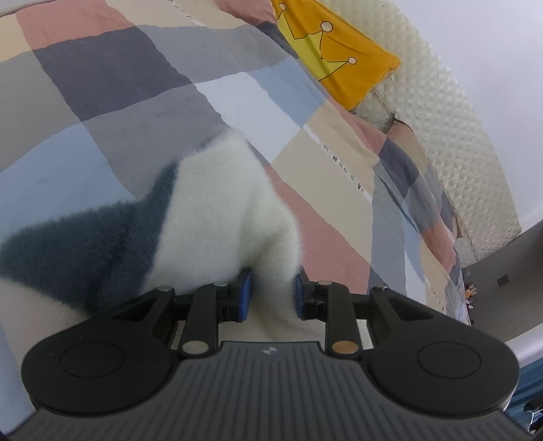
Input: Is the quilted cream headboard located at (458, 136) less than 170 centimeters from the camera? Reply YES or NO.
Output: YES
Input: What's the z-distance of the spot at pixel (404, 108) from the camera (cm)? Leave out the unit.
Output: 91.9
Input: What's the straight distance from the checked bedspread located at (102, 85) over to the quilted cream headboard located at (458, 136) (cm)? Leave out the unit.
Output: 126.2
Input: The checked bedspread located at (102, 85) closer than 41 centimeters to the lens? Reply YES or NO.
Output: YES
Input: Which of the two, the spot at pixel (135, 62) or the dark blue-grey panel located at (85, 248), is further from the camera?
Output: spot at pixel (135, 62)
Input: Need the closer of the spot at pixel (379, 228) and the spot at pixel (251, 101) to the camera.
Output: spot at pixel (251, 101)
